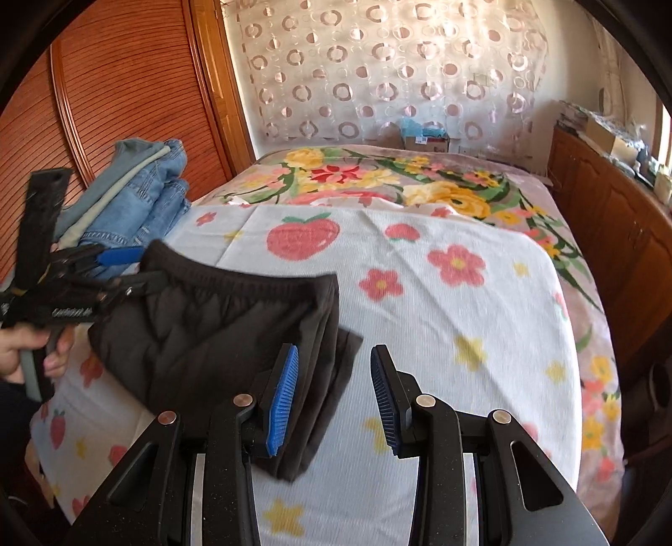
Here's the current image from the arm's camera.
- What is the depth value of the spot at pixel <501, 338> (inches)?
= 6.4
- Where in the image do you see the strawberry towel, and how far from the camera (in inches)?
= <441, 294>, 7.8 inches
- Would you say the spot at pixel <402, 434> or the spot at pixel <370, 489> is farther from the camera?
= spot at pixel <370, 489>
